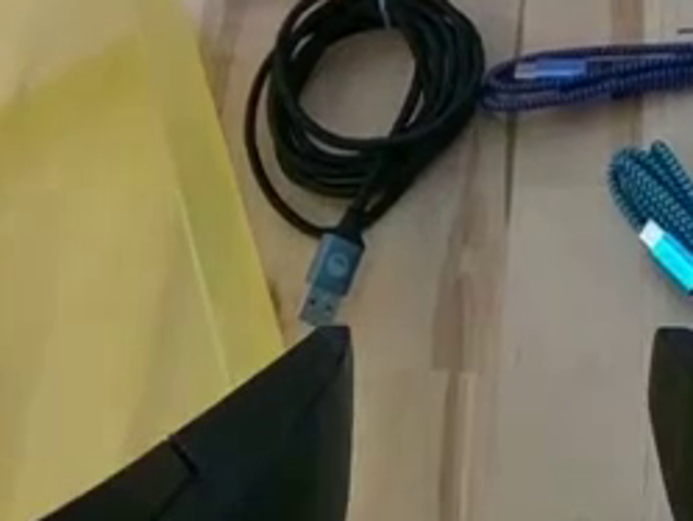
Which is nearest the camera out of the spot at (70, 519) and the spot at (318, 4)?
=> The spot at (70, 519)
What's the camera depth reading for the spot at (691, 268), in mm? Roughly is fine. Spell it out.
=> Two hundred fifty-nine millimetres
does the spot at (496, 54) exceed 400 millimetres in distance from the camera
Answer yes or no.
=> No
